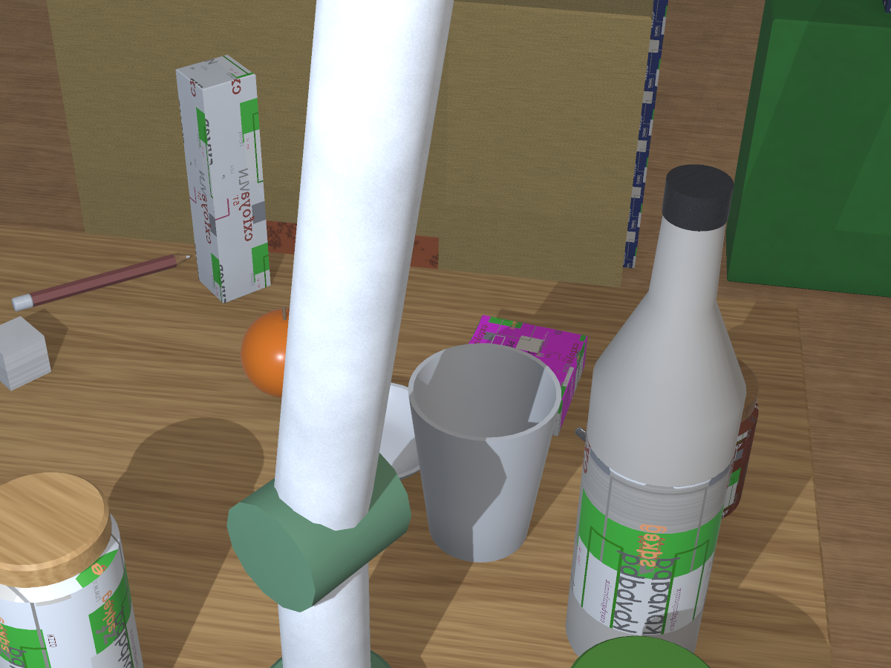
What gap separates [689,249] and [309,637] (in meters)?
0.26

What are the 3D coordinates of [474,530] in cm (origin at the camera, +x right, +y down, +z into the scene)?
(1.7, 11.7, 80.2)

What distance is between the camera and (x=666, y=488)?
26.09 inches

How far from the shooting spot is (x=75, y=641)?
64.5cm

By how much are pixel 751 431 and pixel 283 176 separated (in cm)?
140.5

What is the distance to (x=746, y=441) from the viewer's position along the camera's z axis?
0.82 m

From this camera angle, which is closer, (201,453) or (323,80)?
(323,80)

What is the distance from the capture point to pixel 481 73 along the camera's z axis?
1960 millimetres

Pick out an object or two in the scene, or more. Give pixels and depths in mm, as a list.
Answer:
- bottle (660, 437): 644 mm
- cup (482, 471): 764 mm

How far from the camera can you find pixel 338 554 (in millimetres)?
597

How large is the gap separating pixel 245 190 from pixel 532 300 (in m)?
0.23

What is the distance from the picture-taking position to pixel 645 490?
667 mm

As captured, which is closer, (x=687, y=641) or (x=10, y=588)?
(x=10, y=588)

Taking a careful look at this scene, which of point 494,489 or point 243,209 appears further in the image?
point 243,209

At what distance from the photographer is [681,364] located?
0.63 m

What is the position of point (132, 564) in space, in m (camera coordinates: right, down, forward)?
(-0.189, 0.140, 0.816)

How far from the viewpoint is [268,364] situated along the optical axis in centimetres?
90.7

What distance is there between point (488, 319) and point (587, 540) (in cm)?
28.9
